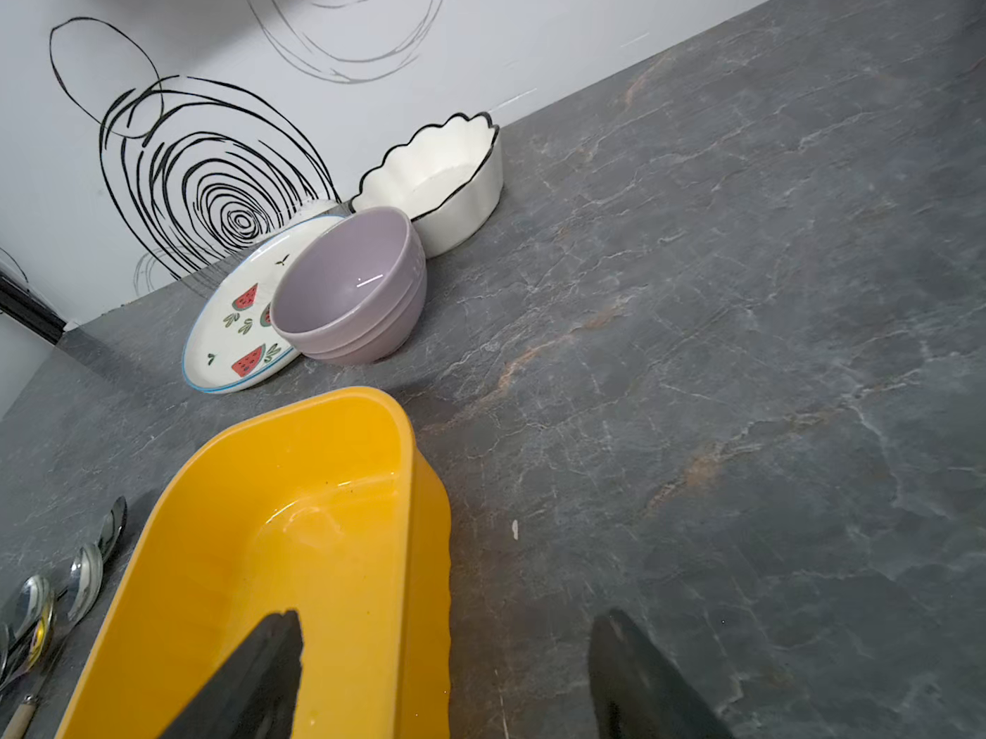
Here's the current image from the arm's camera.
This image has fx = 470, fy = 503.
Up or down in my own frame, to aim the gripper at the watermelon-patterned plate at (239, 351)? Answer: down
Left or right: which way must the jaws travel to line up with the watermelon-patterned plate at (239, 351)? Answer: left
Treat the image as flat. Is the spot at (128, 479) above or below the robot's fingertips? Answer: above
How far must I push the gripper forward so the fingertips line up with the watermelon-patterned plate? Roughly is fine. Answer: 34 centimeters
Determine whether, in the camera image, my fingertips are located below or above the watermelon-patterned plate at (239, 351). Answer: below
